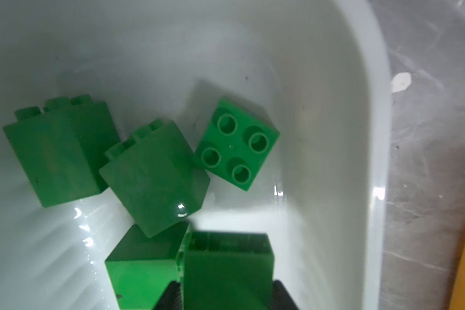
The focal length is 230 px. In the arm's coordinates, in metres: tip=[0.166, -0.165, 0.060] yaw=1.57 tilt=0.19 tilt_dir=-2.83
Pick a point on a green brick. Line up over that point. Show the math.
Green brick: at (226, 261)
Where the gripper would land: (227, 295)
Error right in the picture ≈ 0.000 m
Error up in the picture ≈ 0.018 m
Picture right, in the arm's axes = (cos(yaw), sin(yaw)) = (cos(1.57), sin(1.57)) = (0.001, 1.000)
Picture up, in the arm's axes = (-sin(yaw), cos(yaw)) = (-1.000, 0.001)
Move = error right * picture right + error up * picture up = 0.000 * (0.001, 1.000) + 0.018 * (-1.000, 0.001) = (-0.018, 0.000) m
New position = tip + move = (0.166, -0.165) + (-0.018, 0.000) = (0.148, -0.165) m
Length of the move = sqrt((-0.018)^2 + 0.000^2) = 0.018 m
Lined up before moving (within 0.02 m)? 0.018 < 0.02, so yes
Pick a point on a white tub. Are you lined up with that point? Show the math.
White tub: at (372, 132)
Where the gripper would land: (227, 295)
Error right in the picture ≈ 0.038 m
Error up in the picture ≈ 0.066 m
Picture right, in the arm's axes = (cos(yaw), sin(yaw)) = (cos(1.57), sin(1.57)) = (0.001, 1.000)
Picture up, in the arm's axes = (-sin(yaw), cos(yaw)) = (-1.000, 0.001)
Move = error right * picture right + error up * picture up = 0.038 * (0.001, 1.000) + 0.066 * (-1.000, 0.001) = (-0.066, 0.038) m
New position = tip + move = (0.166, -0.165) + (-0.066, 0.038) = (0.100, -0.127) m
Length of the move = sqrt((-0.066)^2 + 0.038^2) = 0.076 m
Lined up (within 0.02 m)? 0.076 >= 0.02, so no
